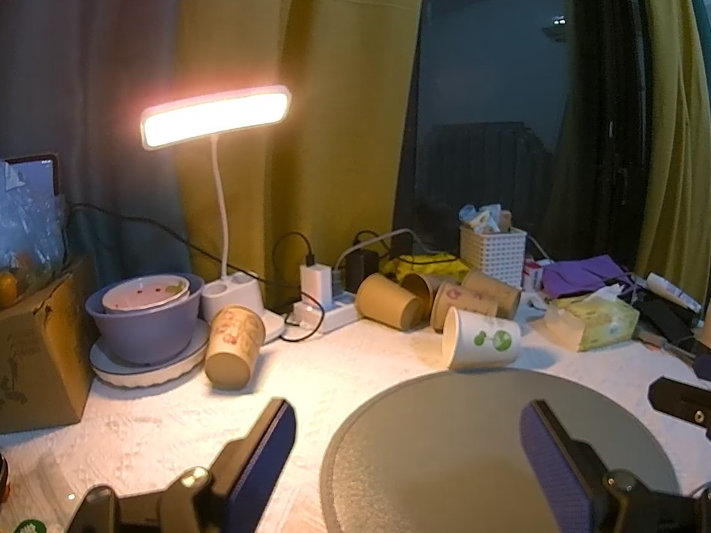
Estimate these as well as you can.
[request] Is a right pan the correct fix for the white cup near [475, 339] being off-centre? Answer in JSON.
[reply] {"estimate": "yes"}
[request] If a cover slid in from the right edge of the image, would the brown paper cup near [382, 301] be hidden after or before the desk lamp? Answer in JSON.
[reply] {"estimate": "before"}
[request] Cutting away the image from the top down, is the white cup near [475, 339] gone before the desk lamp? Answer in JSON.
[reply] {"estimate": "no"}
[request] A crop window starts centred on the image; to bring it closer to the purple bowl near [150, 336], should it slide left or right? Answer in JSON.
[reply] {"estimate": "left"}
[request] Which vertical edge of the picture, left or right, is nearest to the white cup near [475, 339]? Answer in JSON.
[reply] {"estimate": "right"}
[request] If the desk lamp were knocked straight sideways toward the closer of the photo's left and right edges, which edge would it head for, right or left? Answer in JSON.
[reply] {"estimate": "left"}
